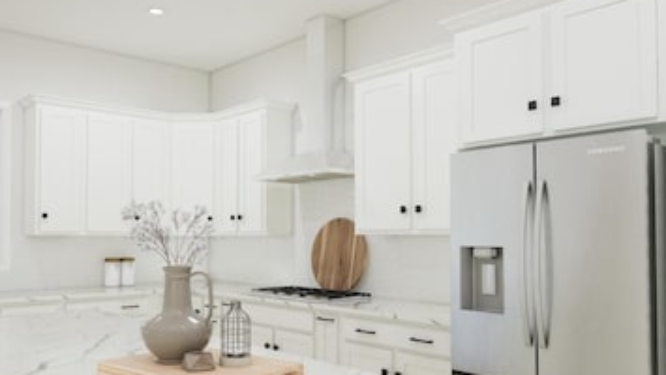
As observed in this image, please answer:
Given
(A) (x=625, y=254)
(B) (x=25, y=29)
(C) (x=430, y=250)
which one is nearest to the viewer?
(A) (x=625, y=254)

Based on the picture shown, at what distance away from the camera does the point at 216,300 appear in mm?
4854

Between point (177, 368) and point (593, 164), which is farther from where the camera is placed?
point (593, 164)

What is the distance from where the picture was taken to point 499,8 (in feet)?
10.2

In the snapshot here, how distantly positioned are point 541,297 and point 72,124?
3882mm

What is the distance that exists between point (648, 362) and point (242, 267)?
12.5 ft

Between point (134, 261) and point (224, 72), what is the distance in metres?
2.02

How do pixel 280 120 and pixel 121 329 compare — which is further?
pixel 280 120

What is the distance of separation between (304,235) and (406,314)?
1.72 m

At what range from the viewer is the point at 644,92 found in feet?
8.53

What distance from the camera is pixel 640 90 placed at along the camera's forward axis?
2.61 meters

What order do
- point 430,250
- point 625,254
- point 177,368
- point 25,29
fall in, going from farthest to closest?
point 25,29 > point 430,250 > point 625,254 > point 177,368

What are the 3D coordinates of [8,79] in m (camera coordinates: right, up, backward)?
(-2.60, 0.86, -4.95)

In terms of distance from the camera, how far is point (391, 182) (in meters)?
3.97

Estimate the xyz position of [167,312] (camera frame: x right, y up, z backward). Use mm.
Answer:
(-476, -359, -1769)

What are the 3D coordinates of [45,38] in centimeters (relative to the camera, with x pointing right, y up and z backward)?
(-238, 123, -516)

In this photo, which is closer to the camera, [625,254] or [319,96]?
[625,254]

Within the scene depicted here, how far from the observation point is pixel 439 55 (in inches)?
147

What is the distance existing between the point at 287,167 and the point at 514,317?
2.23 meters

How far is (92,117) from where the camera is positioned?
16.8ft

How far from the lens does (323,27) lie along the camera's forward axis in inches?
186

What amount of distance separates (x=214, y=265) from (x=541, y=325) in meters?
3.84

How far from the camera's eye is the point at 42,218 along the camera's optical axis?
4.82 metres
